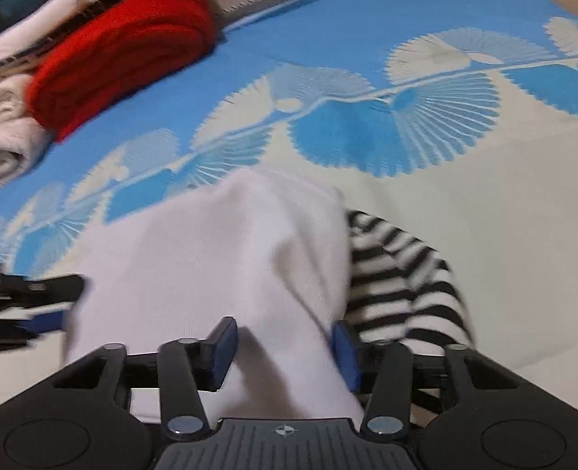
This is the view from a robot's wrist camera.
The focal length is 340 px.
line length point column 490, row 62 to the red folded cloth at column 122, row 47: 787 mm.
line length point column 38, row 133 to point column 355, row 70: 946 mm.
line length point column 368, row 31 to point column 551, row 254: 513 mm.
